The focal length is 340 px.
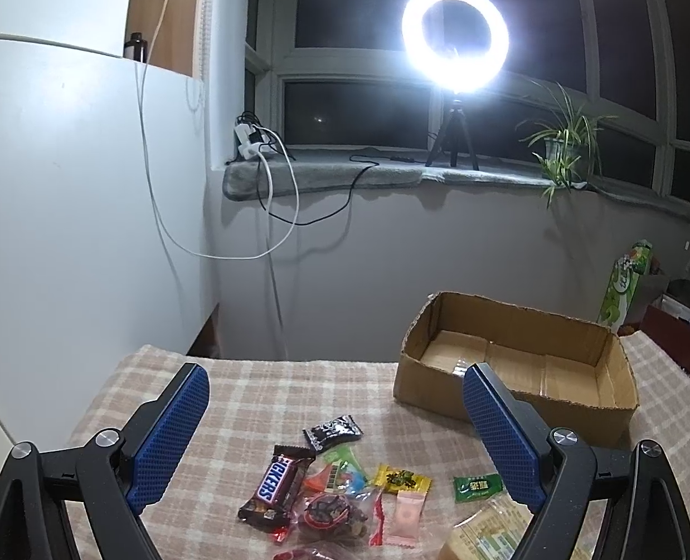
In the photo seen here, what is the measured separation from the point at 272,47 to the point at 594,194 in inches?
50.26

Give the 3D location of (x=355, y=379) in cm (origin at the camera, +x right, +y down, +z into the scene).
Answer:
(1.2, 11.1, 37.1)

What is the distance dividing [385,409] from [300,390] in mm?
92

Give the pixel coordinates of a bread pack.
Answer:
[482,542]

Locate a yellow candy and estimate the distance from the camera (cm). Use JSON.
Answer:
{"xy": [404, 479], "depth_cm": 24.1}

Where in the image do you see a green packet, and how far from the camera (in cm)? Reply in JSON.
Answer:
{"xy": [476, 486], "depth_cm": 23.1}

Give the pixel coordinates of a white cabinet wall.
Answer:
(36, 180)

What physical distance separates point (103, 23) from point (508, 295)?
962 mm

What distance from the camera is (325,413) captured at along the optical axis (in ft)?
1.047

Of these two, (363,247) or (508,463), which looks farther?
(363,247)

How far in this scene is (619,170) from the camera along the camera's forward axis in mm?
1392

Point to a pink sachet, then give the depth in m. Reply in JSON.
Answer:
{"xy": [407, 514], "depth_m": 0.212}

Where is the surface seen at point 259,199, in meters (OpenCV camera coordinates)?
(-0.180, -0.170, 0.695)

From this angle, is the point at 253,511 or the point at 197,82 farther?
the point at 197,82

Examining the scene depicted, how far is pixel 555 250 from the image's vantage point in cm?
76.0

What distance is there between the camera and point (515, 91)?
49.05 inches

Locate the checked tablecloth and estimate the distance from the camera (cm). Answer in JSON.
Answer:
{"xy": [253, 403], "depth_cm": 32.7}

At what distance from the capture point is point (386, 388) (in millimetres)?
358

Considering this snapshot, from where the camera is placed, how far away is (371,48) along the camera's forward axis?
1.185 metres

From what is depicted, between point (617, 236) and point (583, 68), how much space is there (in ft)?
3.780

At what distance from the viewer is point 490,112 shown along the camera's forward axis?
131.2 centimetres

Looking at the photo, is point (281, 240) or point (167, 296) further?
point (281, 240)

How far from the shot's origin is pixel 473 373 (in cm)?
10.1
